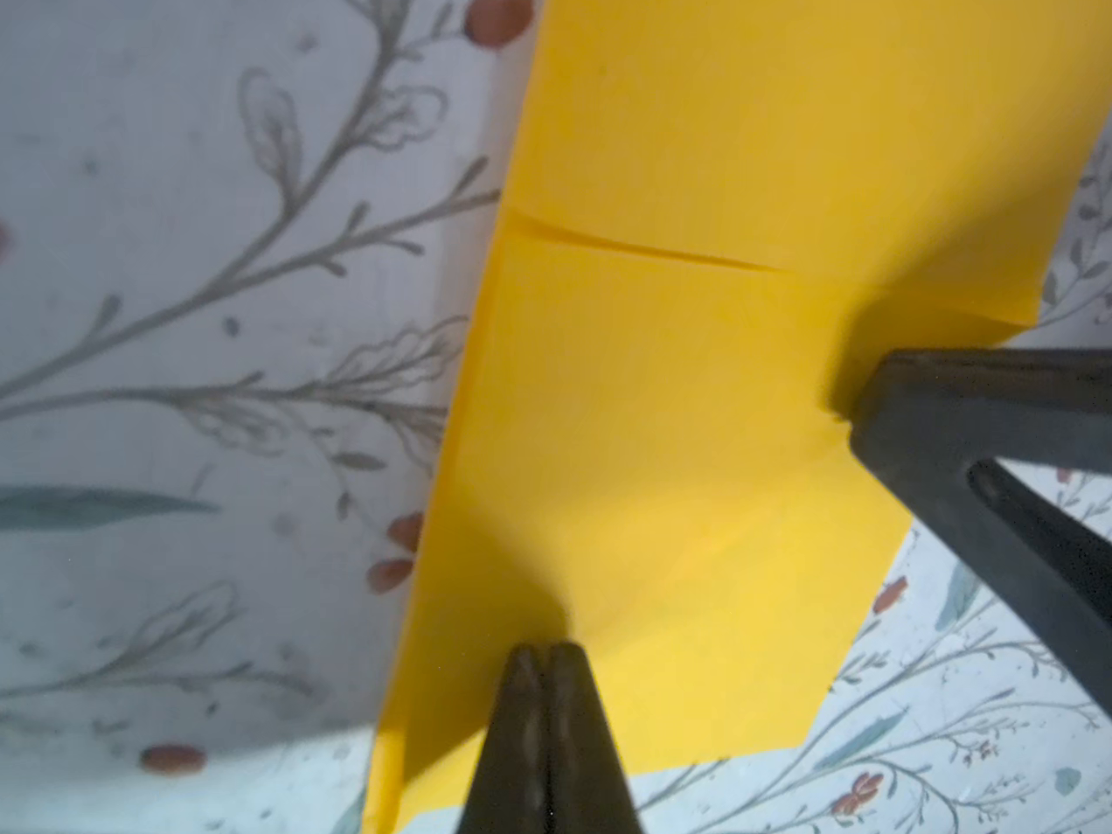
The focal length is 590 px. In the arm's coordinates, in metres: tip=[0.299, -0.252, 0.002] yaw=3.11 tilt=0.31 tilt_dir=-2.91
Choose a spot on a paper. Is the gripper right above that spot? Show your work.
Paper: at (847, 18)
Spot straight below the gripper: (539, 666)
Gap right in the image: about 0.042 m
Gap up in the image: about 0.090 m
Image right, in the arm's axes = (cos(yaw), sin(yaw)) = (cos(3.11), sin(3.11)) = (-1.000, 0.032)
Image up, in the arm's axes = (-sin(yaw), cos(yaw)) = (-0.032, -1.000)
Move = gap right * image right + gap up * image up = 0.042 * (-1.000, 0.032) + 0.090 * (-0.032, -1.000) = (-0.045, -0.089) m
Target = tip + move = (0.299, -0.252) + (-0.045, -0.089) = (0.254, -0.341) m
Length of the move = sqrt((-0.045)^2 + (-0.089)^2) = 0.100 m
Lined up (within 0.02 m)? 0.100 >= 0.02, so no
